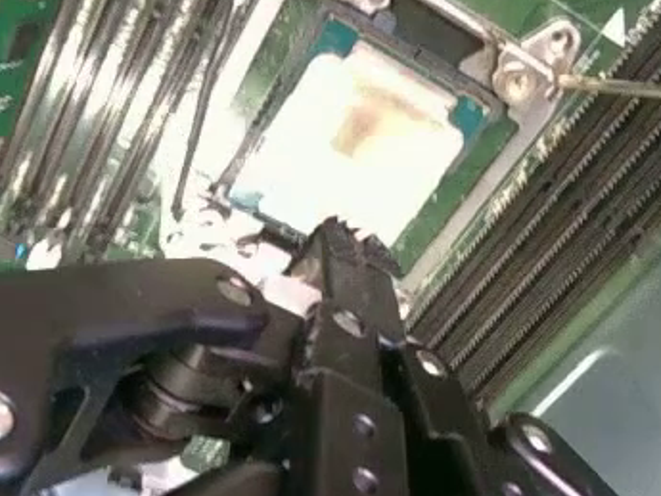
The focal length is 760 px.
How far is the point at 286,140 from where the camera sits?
18.8 cm

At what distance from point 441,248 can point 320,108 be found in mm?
54

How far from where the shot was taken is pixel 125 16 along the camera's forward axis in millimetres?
178

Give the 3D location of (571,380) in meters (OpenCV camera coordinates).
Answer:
(0.072, 0.040, 0.228)

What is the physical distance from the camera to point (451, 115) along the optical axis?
7.43 inches

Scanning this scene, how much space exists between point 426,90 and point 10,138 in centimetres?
10.3

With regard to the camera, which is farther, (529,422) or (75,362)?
(529,422)

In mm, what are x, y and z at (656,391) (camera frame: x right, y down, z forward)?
(83, 37, 197)

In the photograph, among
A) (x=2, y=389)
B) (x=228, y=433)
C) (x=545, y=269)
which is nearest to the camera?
(x=2, y=389)

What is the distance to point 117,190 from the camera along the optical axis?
0.657 feet

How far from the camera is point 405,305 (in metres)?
0.217

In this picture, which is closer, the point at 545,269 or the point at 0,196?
the point at 0,196

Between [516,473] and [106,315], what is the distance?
5.7cm

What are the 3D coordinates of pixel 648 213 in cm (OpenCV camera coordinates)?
(8.4, -0.9, 20.8)

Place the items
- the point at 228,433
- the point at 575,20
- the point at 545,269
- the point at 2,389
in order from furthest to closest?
the point at 545,269 > the point at 575,20 > the point at 228,433 > the point at 2,389

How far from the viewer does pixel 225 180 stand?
197 mm

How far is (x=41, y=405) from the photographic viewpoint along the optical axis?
0.072 meters

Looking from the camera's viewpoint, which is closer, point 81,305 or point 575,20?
point 81,305

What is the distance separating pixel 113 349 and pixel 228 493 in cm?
2.4

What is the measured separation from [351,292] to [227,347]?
0.037 meters

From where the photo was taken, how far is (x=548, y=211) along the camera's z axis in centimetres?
20.6

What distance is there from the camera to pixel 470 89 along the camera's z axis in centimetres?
18.7

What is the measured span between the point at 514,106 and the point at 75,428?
0.136 meters
